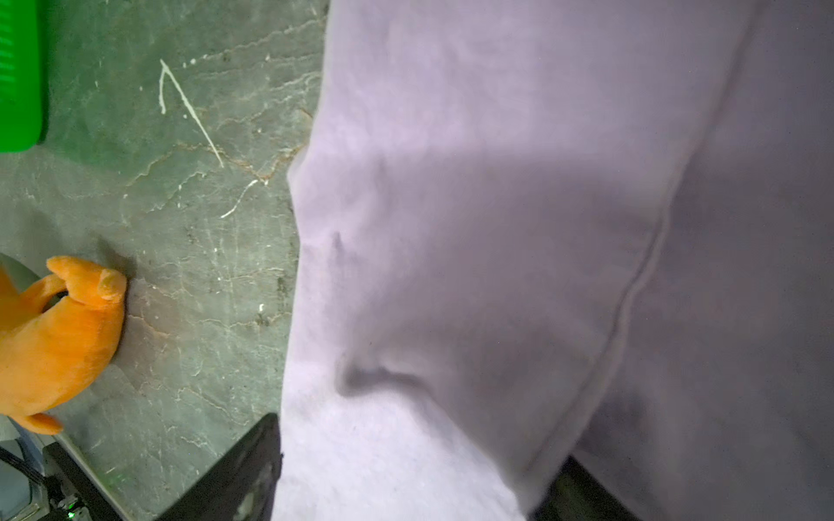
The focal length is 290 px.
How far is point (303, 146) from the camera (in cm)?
12.0
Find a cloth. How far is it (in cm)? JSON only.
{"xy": [514, 127], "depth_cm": 8.4}
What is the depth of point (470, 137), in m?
0.09
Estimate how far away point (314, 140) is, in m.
0.12
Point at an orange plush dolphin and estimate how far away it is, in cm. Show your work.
Location: (59, 344)
Edge pixels: (63, 256), (63, 402)
Apparent size = 402 - 256 = 146 px
Real size ~ 9.4 cm
Depth = focal length * real size / apparent size = 290 * 9.4 / 146 = 18.7 cm
